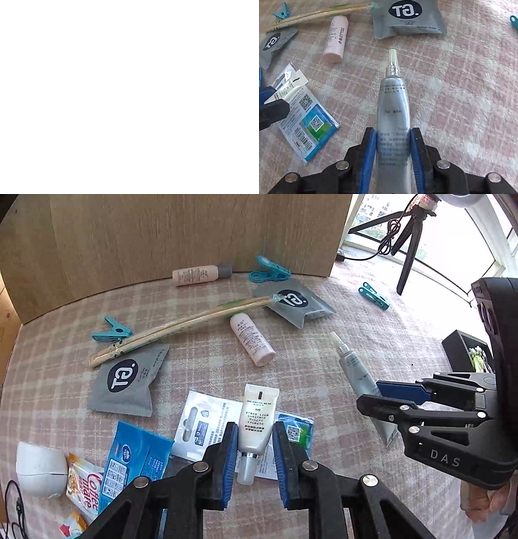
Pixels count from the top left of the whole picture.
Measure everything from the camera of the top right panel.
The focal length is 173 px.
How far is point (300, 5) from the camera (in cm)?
22.7
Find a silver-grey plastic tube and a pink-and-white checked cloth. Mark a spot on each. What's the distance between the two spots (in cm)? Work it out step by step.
Silver-grey plastic tube: at (393, 121), depth ≈ 11.9 cm
Pink-and-white checked cloth: at (489, 97), depth ≈ 13.5 cm
Difference in the image plane ≈ 8.7 cm
Depth difference = 13.5 − 11.9 = 1.6 cm
Total distance = √(difference in the image plane² + depth difference²) = √(8.7² + 1.6²) = 8.8 cm
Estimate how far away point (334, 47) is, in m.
0.159
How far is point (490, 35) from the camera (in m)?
0.154
